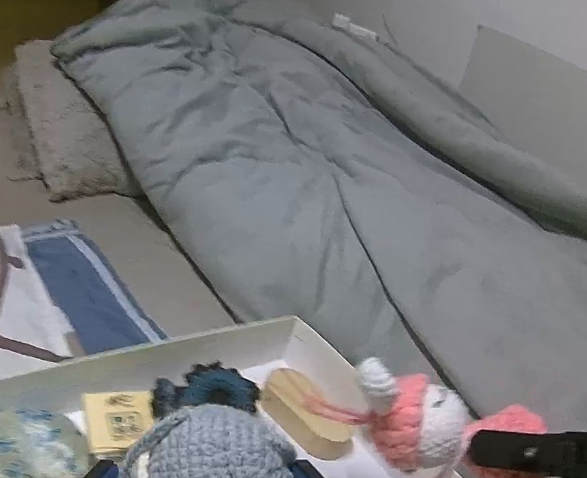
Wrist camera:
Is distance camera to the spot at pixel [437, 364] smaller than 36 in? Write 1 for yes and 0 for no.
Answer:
1
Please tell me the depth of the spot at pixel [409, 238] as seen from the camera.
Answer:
about 18.6 in
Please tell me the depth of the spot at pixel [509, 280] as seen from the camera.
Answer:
about 16.6 in
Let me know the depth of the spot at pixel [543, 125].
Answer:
about 31.1 in
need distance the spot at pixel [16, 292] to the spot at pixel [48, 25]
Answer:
about 39.6 in
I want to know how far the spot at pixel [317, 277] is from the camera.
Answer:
about 18.7 in
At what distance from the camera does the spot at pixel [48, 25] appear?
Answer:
about 43.2 in
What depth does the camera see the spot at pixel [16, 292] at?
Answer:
about 16.2 in
